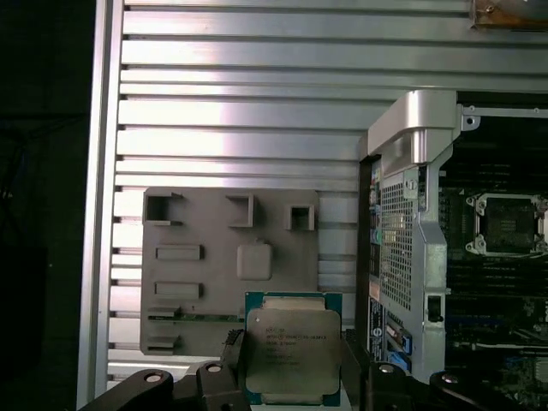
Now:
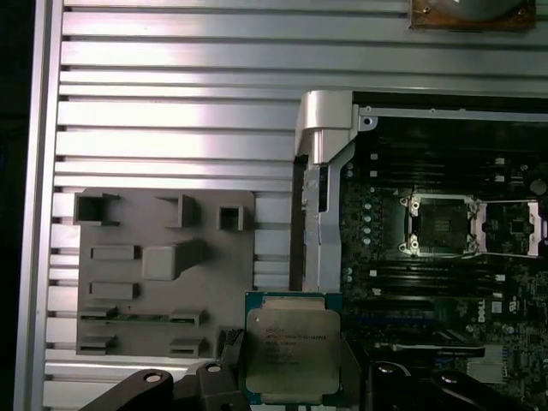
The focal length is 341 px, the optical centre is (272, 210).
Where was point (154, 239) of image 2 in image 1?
[219, 238]
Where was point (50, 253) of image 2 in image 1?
[112, 253]
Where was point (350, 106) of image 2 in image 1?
[454, 106]
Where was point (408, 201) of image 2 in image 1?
[475, 201]
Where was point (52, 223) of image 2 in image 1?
[113, 222]
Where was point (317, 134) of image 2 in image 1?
[417, 133]
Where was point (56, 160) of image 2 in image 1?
[116, 159]
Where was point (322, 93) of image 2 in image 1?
[426, 93]
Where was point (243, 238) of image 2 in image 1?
[308, 237]
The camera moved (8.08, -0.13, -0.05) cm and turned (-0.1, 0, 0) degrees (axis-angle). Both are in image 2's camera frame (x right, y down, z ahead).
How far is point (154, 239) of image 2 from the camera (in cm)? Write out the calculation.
Same point in image 1: (219, 238)
Lens distortion: small
Corrected for the turn = (219, 238) rotated by (0.1, 0, 0) degrees = (219, 237)
Disparity in x = 219 - 154 = 65 px
Pixels from centre = 219 - 272 = -53 px
Depth = (focal length · move right - pixels from centre · move ahead) / disparity = (341 · 8.08 - (-53) · (-0.05)) / 65 = (2755.28 - 2.65) / 65 = 2752.63 / 65 = 42.3 cm
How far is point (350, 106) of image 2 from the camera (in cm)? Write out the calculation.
Same point in image 1: (454, 106)
Lens distortion: small
Corrected for the turn = (454, 106) rotated by (0.1, 0, 0) degrees = (454, 105)
Disparity in x = 454 - 350 = 104 px
Pixels from centre = 454 - 272 = 182 px
Depth = (focal length · move right - pixels from centre · move ahead) / disparity = (341 · 8.08 - 182 · (-0.05)) / 104 = (2755.28 - (-9.1)) / 104 = 2764.38 / 104 = 26.6 cm
